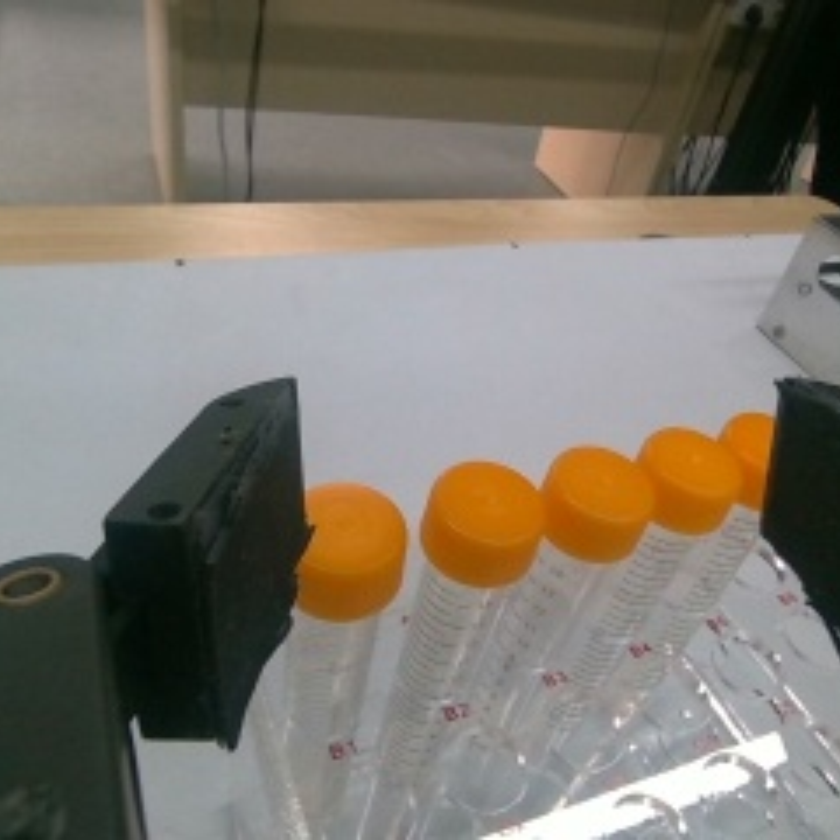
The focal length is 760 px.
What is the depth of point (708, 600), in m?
0.184
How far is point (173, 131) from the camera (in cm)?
148.8
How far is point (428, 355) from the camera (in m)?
0.372
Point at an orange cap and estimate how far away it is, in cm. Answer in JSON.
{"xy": [481, 516], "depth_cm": 13.0}
